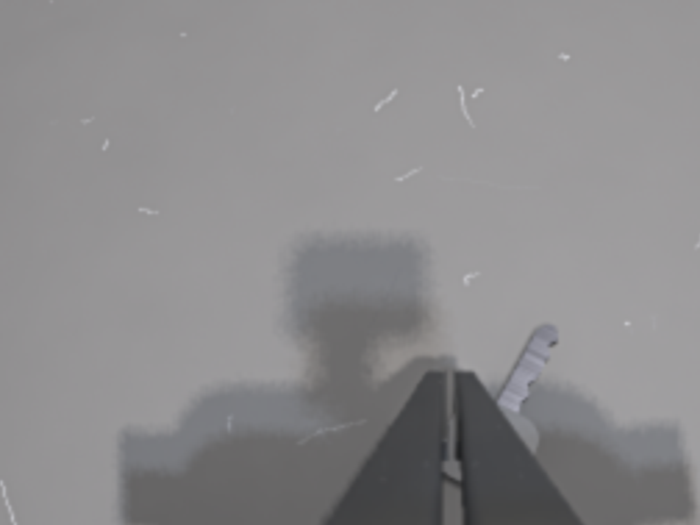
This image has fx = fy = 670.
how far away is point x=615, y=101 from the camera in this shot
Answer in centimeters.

19.3 cm.

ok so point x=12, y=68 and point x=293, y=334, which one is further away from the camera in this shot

Point x=12, y=68.

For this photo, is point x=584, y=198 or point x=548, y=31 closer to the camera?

Point x=584, y=198.

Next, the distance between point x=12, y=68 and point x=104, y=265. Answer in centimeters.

10.9 cm.

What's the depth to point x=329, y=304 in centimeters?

17.1 cm.

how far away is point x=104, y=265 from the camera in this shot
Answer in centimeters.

18.4 cm.

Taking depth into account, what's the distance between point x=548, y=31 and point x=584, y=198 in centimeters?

6.9 cm.

